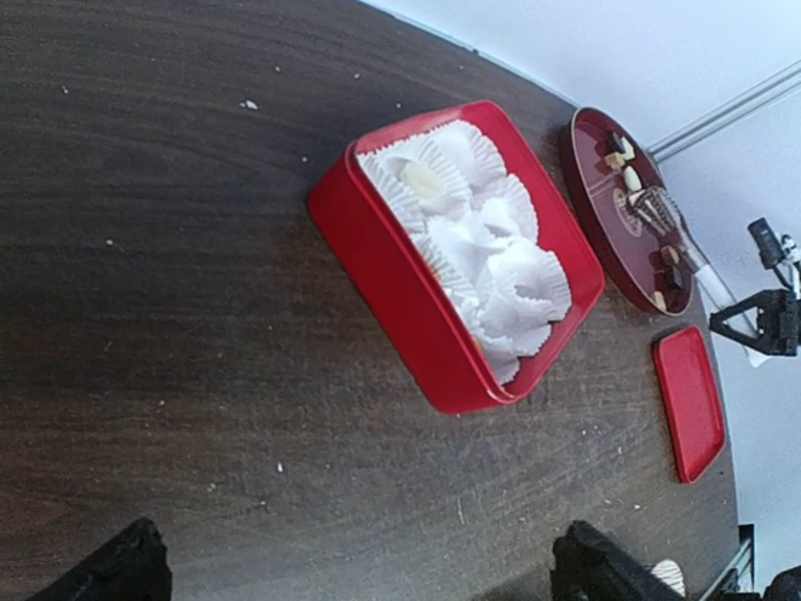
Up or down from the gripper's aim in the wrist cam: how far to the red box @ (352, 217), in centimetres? In the wrist camera image, the vertical offset of the red box @ (352, 217) from the gripper's pointing line is 2 centimeters up.
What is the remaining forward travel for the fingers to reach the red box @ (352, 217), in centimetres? The gripper's remaining advance to be level with the red box @ (352, 217) is 21 centimeters.
